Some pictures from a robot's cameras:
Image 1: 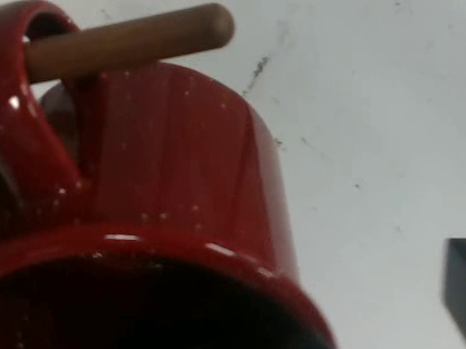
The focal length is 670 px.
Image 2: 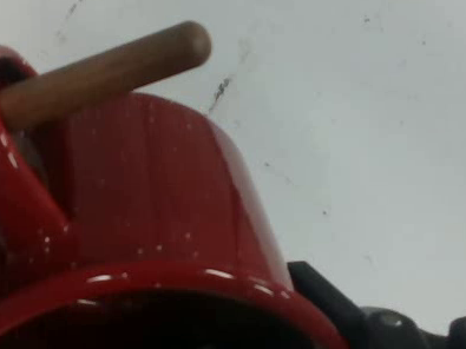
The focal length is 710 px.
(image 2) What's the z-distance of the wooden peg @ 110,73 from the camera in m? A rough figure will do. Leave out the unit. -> 0.13
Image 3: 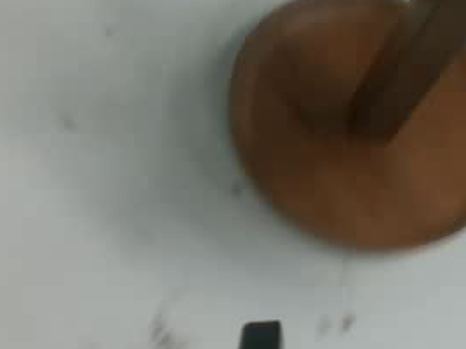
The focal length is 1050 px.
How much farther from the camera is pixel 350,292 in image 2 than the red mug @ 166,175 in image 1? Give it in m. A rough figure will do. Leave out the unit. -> 0.30
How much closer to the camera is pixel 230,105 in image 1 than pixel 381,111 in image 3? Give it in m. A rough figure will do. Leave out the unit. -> 0.30
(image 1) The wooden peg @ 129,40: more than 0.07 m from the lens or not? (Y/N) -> Y
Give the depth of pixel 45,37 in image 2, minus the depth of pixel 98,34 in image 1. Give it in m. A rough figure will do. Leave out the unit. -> 0.34
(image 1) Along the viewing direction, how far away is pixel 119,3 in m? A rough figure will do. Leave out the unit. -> 0.49
